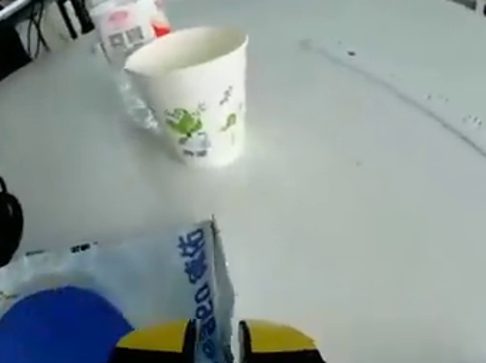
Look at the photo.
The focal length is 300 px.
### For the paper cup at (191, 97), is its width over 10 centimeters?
no

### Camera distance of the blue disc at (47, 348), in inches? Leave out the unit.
5

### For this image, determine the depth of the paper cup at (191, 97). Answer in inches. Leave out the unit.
6

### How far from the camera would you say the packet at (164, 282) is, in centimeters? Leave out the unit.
15

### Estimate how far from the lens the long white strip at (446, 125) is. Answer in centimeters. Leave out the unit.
19

